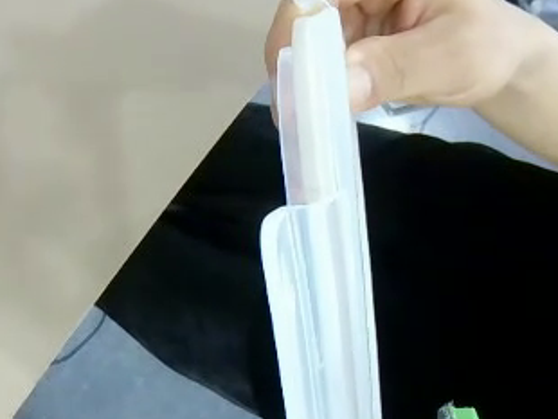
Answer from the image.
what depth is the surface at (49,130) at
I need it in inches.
I'd estimate 18.6 inches.
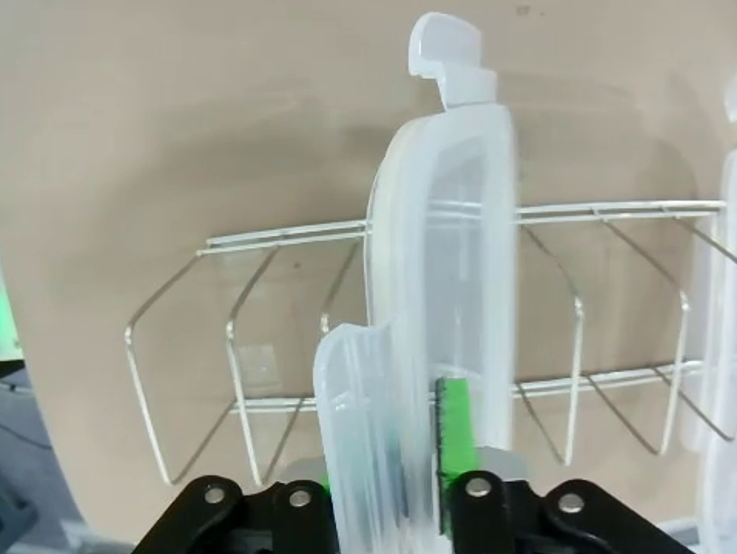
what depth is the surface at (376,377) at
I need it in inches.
I'd estimate 4.4 inches.
